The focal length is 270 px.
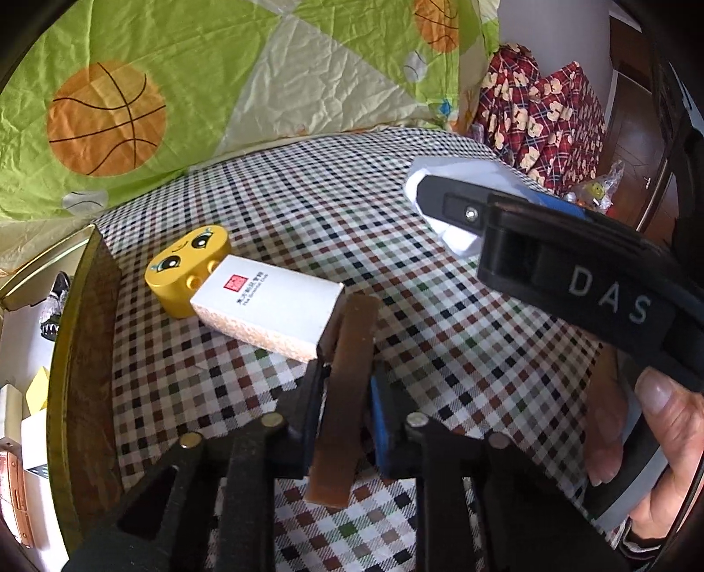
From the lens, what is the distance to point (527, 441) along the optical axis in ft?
0.342

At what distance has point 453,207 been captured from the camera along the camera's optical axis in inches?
3.56

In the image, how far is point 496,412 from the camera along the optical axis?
0.381ft

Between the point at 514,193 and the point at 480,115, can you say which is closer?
the point at 514,193

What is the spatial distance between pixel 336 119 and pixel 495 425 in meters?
0.427

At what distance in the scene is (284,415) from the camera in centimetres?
8.2

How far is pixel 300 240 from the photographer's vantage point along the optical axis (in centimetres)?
20.1

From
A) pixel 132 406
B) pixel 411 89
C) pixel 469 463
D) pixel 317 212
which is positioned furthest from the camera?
pixel 411 89

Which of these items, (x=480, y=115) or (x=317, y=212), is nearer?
(x=317, y=212)

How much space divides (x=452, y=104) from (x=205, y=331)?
1.939 ft

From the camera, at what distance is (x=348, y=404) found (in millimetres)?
101

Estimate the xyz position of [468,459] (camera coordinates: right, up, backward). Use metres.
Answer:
(0.037, -0.047, -0.063)

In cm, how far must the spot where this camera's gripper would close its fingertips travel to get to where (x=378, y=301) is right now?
4.1

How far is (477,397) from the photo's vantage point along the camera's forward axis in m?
0.122

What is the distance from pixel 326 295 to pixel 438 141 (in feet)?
1.301

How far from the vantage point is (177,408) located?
0.113 meters

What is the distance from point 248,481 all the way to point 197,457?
19mm

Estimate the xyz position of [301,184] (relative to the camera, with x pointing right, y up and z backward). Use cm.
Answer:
(-4.6, 12.5, -26.6)

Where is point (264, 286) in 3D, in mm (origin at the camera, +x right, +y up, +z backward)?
(-40, 7, -133)

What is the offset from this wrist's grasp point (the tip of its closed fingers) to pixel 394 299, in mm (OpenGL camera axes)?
(32, 35, -34)

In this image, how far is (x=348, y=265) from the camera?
0.185 meters

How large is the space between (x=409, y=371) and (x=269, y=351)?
0.246ft

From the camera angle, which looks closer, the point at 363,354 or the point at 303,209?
the point at 363,354

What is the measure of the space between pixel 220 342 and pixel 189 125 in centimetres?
27.6

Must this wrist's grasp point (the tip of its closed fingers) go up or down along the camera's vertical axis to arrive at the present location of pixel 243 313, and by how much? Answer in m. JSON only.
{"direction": "up", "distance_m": 0.029}

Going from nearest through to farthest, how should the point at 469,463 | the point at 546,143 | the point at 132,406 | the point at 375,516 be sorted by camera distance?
the point at 469,463 < the point at 375,516 < the point at 132,406 < the point at 546,143

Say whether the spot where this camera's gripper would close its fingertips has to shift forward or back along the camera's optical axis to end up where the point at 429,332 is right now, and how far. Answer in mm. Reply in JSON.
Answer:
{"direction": "forward", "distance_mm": 19}
